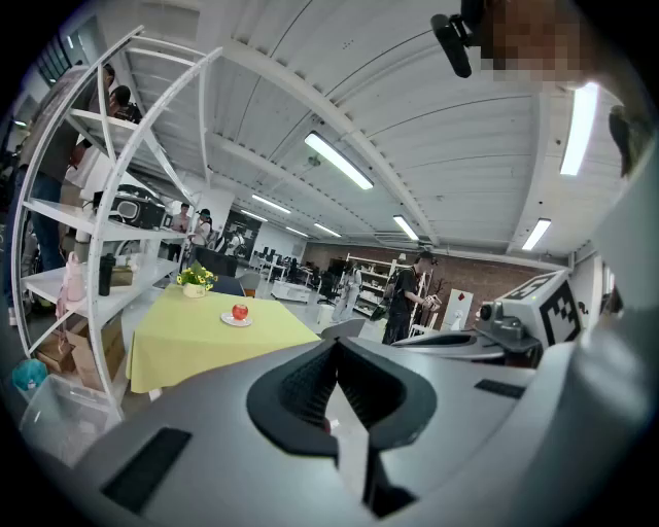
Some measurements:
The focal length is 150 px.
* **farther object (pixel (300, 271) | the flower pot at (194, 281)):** pixel (300, 271)
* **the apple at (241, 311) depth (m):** 0.69
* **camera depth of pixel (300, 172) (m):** 3.07
